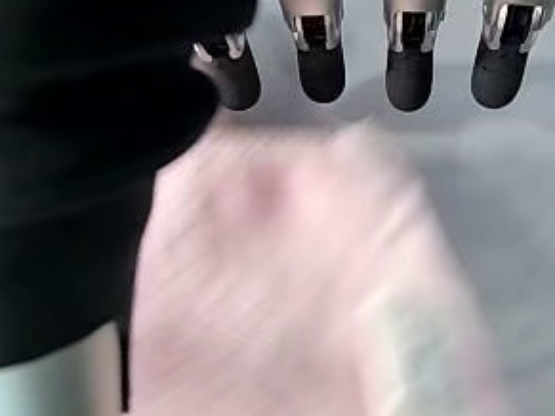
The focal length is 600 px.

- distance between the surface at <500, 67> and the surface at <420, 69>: 2.4 cm.
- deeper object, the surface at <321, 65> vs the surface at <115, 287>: The surface at <321, 65>.
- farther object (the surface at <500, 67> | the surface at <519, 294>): The surface at <519, 294>.
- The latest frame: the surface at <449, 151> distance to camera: 26.0 cm.
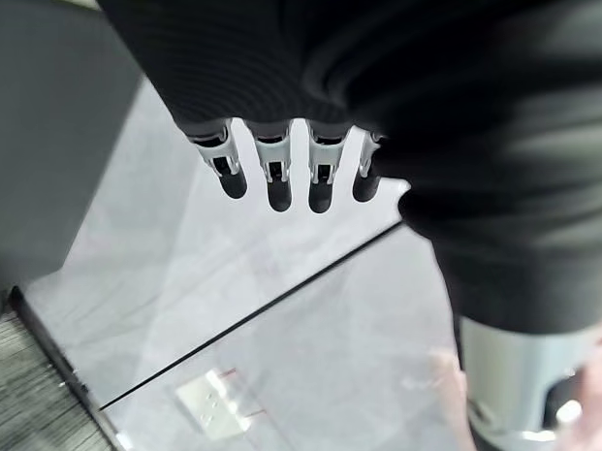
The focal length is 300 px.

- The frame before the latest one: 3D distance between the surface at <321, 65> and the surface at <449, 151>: 11.4 cm.
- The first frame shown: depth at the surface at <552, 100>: 26.0 cm.
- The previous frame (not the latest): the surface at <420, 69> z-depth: 17.0 cm.
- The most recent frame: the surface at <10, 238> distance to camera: 36.9 cm.
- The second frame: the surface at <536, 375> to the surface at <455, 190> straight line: 5.2 cm.
